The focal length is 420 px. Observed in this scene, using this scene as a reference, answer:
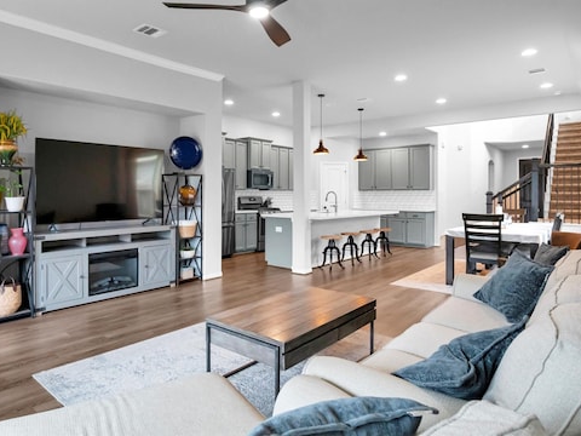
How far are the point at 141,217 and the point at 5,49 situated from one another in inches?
93.8

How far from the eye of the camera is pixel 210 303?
4677 millimetres

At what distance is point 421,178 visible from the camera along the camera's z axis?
10077 mm

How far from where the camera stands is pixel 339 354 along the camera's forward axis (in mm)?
3243

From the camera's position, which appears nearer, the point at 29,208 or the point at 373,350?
the point at 373,350

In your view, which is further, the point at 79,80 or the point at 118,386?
the point at 79,80

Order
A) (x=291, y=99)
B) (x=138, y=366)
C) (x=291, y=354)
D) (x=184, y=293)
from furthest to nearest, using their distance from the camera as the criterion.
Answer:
(x=291, y=99) → (x=184, y=293) → (x=138, y=366) → (x=291, y=354)

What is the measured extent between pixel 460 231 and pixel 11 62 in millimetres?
5483

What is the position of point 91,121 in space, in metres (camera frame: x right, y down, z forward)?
(-2.50, -1.21, 5.13)

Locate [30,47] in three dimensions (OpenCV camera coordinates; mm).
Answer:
(-2556, -1675, 3976)

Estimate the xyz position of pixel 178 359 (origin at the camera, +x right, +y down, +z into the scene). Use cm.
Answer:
(-84, 106, 311)

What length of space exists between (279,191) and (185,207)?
406 cm

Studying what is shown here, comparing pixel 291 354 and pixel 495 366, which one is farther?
pixel 291 354

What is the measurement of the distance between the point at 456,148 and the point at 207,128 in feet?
26.3

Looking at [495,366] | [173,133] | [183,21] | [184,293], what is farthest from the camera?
[173,133]

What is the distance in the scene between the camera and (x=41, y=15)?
150 inches

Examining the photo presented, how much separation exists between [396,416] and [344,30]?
4.25m

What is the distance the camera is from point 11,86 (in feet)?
13.8

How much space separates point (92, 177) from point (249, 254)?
4.19 meters

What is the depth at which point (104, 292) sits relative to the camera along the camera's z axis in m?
4.74

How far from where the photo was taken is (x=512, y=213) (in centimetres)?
769

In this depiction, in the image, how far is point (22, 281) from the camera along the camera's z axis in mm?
4172

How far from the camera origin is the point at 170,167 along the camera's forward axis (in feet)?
19.9
